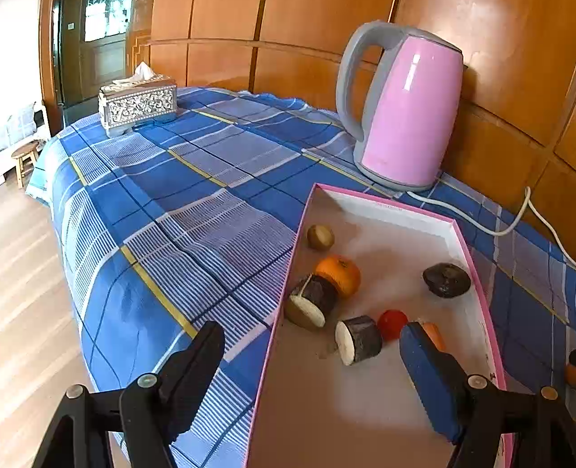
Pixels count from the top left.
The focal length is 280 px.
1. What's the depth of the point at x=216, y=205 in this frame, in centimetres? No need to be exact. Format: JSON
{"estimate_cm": 32}
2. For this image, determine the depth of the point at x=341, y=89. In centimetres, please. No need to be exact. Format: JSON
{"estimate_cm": 34}
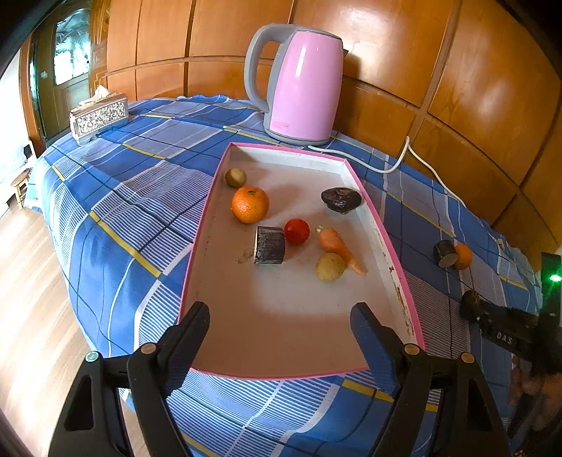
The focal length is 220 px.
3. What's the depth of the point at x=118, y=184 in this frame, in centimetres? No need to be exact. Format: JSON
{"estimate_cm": 24}
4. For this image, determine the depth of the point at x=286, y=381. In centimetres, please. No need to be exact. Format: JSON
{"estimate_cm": 14}
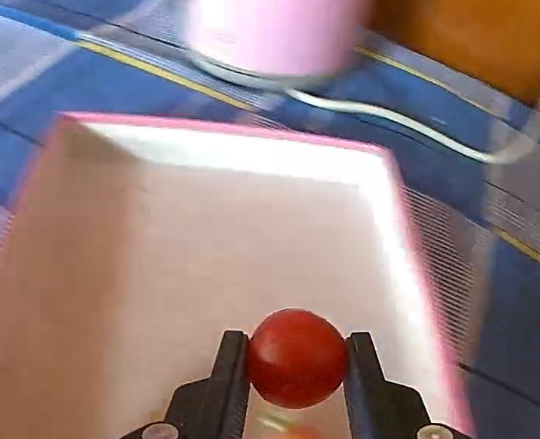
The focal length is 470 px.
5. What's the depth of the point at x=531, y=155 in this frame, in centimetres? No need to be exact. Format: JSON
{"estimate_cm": 36}
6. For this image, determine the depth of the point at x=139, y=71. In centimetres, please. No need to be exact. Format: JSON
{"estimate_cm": 33}
